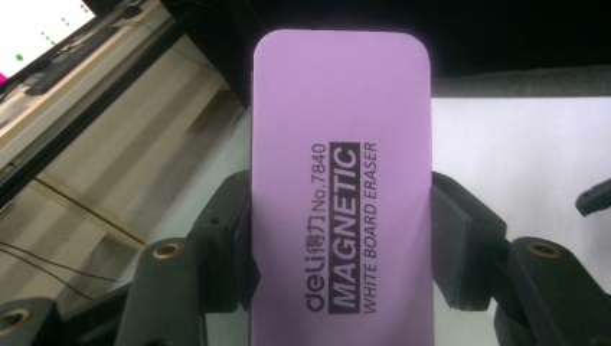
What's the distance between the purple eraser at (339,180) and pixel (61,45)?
Straight line: 69.8 in.
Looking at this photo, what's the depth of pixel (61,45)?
53.8 in.
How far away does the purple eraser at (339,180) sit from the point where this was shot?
It's about 3.4 in away.
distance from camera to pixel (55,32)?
It's roughly 52.8 in from the lens.
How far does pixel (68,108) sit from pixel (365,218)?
The distance is about 53.9 in.
